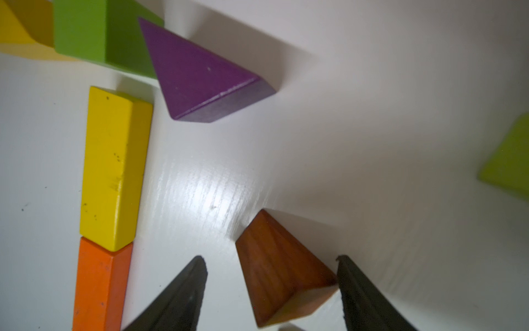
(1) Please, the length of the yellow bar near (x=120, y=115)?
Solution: Approximately 3.6 in
